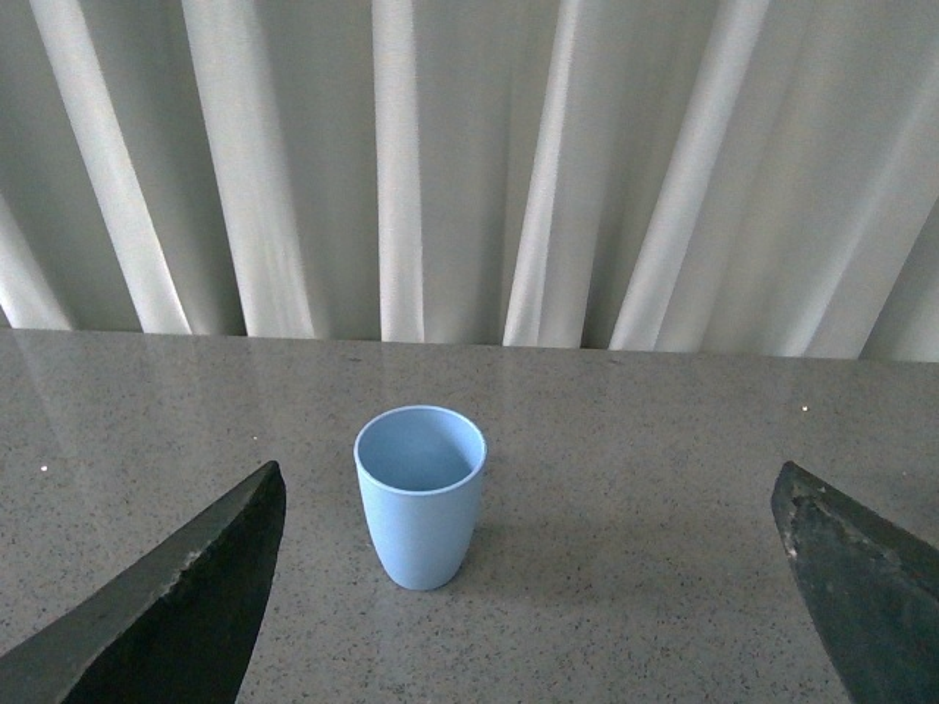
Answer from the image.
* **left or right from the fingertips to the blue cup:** left
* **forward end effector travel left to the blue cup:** 233 mm
